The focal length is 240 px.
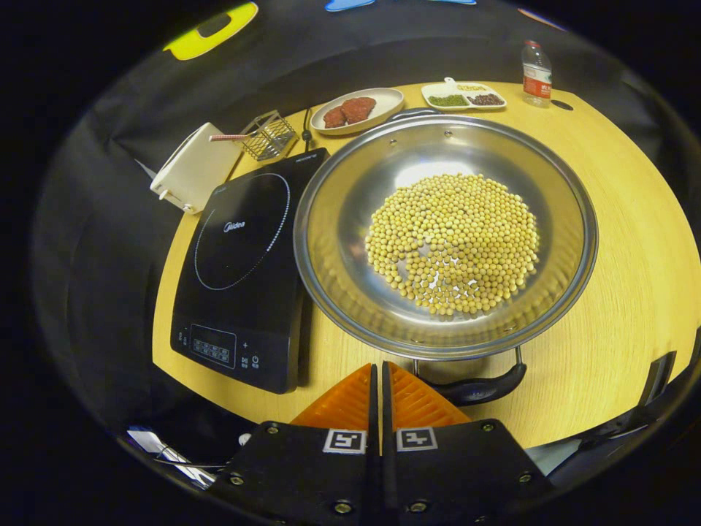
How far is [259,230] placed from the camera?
10.79 inches

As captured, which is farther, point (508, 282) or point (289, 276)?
point (289, 276)

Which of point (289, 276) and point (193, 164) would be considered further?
point (193, 164)

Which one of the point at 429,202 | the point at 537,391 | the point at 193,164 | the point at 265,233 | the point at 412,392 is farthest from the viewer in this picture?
the point at 193,164

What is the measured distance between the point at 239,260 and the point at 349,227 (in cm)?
14.5

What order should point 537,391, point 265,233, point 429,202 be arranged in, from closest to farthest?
point 537,391, point 429,202, point 265,233

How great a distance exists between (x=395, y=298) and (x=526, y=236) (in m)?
0.144

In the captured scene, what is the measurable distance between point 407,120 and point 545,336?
0.960 feet

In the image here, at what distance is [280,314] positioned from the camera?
213 mm

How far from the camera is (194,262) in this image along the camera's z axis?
0.313 metres

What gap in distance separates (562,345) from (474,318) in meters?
0.103

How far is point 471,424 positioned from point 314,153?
35.9cm

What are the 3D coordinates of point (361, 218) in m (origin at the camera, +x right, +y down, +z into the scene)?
(0.012, -0.053, 0.245)

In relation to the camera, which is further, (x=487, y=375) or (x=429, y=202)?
(x=429, y=202)

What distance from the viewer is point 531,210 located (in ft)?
0.578

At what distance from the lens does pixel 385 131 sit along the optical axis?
22.6 cm

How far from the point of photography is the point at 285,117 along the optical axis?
0.565m

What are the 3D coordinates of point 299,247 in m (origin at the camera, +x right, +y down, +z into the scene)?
(-0.045, -0.016, 0.205)

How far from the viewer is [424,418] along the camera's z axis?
2.98 inches

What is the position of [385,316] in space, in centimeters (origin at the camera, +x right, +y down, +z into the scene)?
(2.8, 4.9, 18.3)

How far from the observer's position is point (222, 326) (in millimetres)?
236

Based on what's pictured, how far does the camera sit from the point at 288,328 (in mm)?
204
